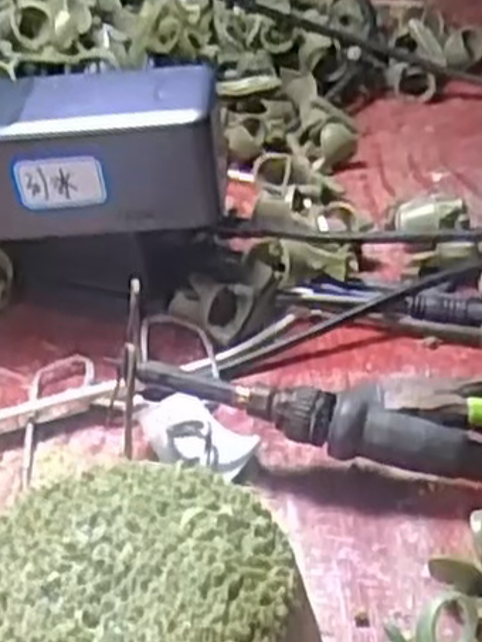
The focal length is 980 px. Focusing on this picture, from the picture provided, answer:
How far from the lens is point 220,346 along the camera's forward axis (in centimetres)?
41.6

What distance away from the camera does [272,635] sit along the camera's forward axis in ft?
0.823

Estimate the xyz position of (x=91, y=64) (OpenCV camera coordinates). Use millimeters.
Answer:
(-78, -134, 537)

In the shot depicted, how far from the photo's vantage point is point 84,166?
15.35 inches

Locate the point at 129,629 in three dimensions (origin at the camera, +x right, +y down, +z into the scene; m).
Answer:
(-0.029, 0.081, 0.251)

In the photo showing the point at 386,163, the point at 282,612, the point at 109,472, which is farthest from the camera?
the point at 386,163

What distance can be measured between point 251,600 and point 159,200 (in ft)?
0.615

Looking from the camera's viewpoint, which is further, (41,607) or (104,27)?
(104,27)

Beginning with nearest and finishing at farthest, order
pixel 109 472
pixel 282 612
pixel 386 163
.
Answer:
pixel 282 612, pixel 109 472, pixel 386 163

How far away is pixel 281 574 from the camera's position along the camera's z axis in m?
0.266

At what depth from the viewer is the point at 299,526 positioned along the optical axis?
0.335 meters

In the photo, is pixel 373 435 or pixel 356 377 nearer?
pixel 373 435

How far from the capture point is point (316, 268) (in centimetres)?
44.1

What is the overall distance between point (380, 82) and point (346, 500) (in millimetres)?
362

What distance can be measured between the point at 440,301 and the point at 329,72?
22.7 cm

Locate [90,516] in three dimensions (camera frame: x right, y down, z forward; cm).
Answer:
(-4.4, 5.7, 28.5)

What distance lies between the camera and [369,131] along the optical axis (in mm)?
582

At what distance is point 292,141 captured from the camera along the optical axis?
1.841 feet

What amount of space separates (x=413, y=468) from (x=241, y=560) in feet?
0.296

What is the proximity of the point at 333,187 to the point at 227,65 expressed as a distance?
4.81 inches

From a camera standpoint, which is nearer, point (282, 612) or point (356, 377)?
point (282, 612)

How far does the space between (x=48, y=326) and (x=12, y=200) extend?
69 millimetres

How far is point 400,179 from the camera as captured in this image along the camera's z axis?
0.529 metres
